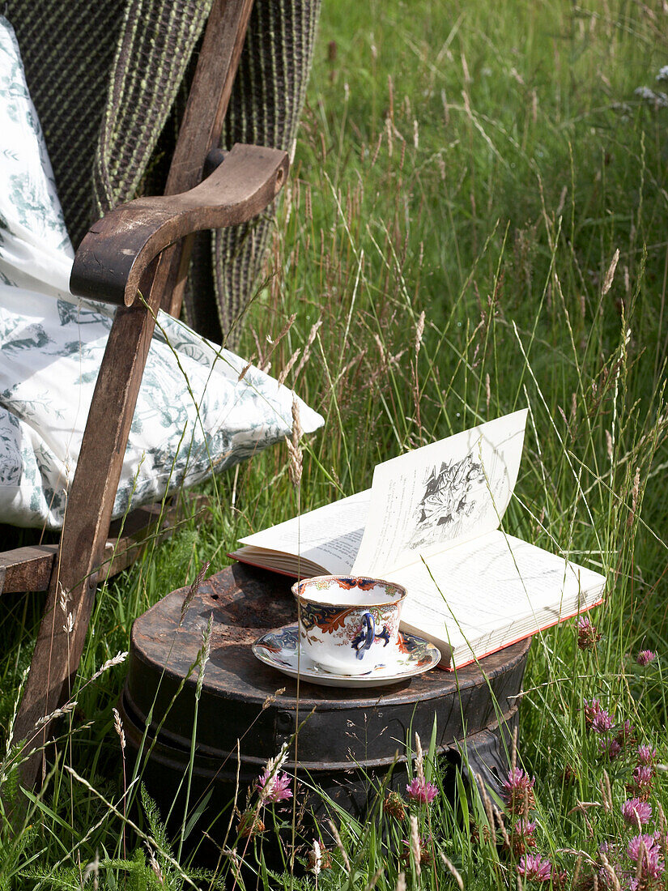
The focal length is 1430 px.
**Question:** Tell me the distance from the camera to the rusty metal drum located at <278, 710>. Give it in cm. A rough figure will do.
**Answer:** Approximately 103 cm.

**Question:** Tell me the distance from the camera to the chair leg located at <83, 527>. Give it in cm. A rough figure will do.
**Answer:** Approximately 115 cm.

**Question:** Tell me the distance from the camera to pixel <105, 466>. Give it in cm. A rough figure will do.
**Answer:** Approximately 114 cm.

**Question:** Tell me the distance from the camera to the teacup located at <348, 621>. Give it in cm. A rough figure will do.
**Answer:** Approximately 105 cm.

